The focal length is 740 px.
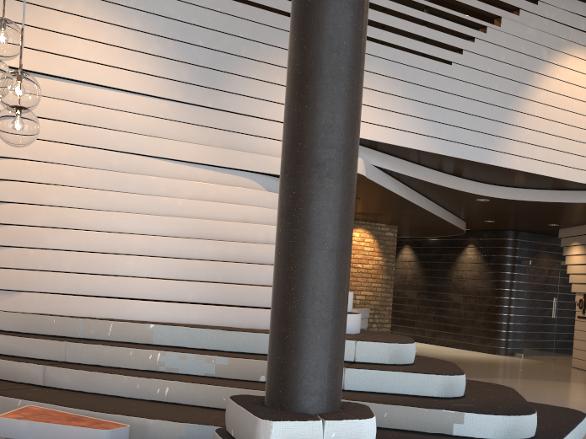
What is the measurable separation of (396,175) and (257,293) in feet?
12.5

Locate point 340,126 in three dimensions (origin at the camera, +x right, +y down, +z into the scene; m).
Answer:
(0.22, -0.43, 3.53)

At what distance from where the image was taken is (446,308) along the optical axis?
56.3 feet

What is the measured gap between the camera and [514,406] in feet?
16.5

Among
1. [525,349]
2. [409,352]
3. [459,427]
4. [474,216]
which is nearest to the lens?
[459,427]

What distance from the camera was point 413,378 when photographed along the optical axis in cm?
517

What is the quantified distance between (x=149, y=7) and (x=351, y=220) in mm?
4072

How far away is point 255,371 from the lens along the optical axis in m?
5.38

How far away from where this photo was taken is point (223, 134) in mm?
7192

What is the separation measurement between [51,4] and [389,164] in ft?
13.6

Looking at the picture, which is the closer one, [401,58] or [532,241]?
[401,58]

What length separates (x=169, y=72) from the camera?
6.93 m

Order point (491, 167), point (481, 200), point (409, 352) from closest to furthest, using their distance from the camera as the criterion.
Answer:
point (409, 352) < point (491, 167) < point (481, 200)

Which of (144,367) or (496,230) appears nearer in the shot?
(144,367)

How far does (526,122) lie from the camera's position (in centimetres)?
943

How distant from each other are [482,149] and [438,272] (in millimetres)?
8812

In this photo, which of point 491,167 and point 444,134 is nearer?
point 444,134

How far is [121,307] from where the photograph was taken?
19.7ft

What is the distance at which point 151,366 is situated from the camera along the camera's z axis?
556 centimetres

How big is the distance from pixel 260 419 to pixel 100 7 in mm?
4583

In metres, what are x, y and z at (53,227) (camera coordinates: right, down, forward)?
(-2.04, 0.08, 6.43)

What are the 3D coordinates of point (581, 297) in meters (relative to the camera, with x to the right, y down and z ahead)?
(5.49, 1.47, 13.96)

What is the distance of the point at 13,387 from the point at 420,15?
5810 millimetres
